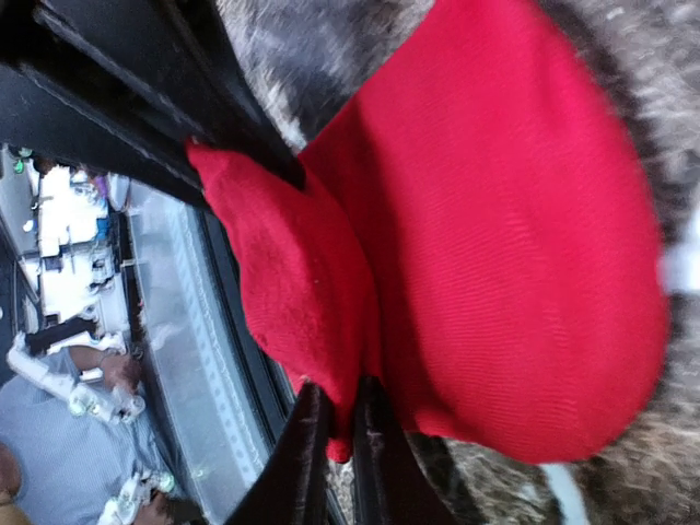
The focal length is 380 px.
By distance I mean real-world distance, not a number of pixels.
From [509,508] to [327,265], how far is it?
0.220 feet

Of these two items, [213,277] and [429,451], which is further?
[213,277]

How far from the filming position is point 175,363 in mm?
366

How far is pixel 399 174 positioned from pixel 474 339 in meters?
0.036

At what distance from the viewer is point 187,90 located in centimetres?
6.0

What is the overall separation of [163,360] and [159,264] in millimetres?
166

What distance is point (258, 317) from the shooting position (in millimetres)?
78

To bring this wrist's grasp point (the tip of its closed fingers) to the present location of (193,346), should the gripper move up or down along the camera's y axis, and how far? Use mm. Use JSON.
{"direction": "down", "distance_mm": 34}

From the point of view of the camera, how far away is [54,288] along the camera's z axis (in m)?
2.702

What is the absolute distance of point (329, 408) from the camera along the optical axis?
7.1 cm

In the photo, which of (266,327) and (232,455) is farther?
(232,455)

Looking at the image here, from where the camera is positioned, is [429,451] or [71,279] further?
[71,279]

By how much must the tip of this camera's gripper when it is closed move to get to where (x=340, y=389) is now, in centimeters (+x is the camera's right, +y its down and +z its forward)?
(-0.1, -0.5, -0.8)

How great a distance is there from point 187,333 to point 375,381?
0.239 m

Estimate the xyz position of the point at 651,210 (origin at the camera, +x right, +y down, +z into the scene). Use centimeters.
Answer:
(4.2, -0.7, 3.8)

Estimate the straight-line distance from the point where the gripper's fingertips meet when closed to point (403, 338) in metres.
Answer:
0.019

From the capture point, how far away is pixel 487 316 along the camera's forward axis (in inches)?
2.45

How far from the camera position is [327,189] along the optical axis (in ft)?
0.312

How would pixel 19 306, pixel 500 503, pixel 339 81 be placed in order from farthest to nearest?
1. pixel 19 306
2. pixel 339 81
3. pixel 500 503

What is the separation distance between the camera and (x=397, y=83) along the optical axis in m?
0.070

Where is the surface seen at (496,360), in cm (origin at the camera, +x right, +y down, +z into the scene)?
(2.7, 1.7, 6.0)

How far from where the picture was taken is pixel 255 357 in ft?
0.559

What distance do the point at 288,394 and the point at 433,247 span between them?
0.337 feet

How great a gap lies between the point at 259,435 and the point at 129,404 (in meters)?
0.800

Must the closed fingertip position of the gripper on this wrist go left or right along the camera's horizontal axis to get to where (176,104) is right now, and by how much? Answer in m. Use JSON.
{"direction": "left", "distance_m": 0.032}

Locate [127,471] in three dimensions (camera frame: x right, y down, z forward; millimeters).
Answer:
(-526, 517, 730)

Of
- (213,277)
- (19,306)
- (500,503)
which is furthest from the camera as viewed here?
(19,306)
